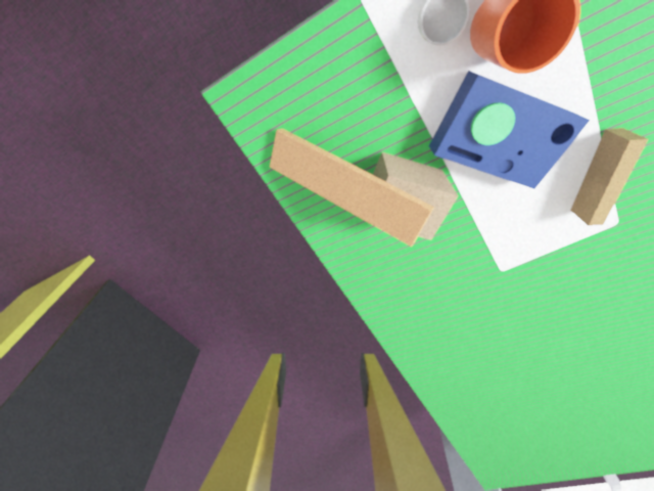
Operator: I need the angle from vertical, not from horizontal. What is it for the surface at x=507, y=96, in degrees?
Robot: 90
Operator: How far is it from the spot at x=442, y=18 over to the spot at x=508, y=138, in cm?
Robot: 18.1
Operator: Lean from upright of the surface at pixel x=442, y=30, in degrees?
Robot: 90
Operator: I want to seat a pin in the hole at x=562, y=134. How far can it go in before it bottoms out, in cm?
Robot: 2.4
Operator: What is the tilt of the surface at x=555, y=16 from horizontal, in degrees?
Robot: 89
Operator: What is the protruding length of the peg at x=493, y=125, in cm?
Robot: 0.7
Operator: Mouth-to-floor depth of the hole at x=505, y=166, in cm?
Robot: 0.5
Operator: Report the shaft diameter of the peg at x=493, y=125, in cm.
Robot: 5.4
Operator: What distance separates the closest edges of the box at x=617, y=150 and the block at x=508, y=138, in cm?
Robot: 6.0
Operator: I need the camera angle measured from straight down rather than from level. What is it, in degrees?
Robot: 37
